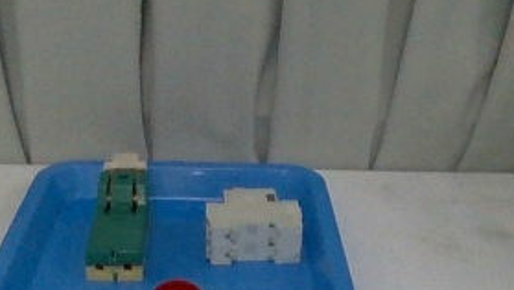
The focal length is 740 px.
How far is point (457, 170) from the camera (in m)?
0.756
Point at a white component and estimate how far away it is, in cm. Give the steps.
Position in the image: (255, 226)
Endpoints: (207, 227), (301, 227)
Span in pixels = 301 - 207 = 94 px
Physical span ~ 7.4 cm
Distance = focal length * physical span / span in pixels = 740 * 7.4 / 94 = 58.3 cm
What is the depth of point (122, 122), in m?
0.714
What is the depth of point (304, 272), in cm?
58.7
